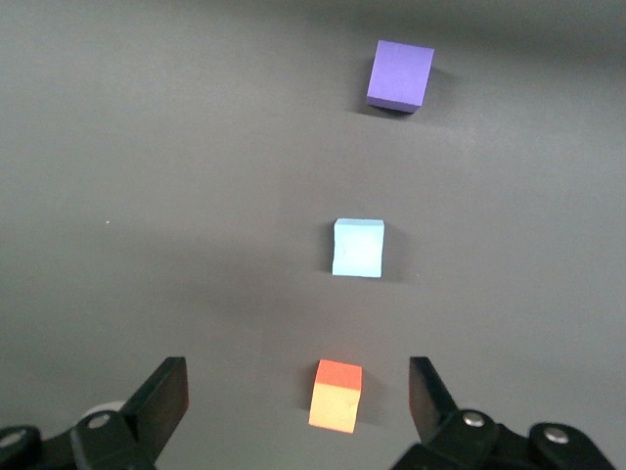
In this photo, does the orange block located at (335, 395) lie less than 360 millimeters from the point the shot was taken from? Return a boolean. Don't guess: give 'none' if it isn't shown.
false
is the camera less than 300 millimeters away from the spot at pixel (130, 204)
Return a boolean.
false
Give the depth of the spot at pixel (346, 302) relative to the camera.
522 millimeters
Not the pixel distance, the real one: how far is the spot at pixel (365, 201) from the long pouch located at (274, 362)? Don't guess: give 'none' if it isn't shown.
none
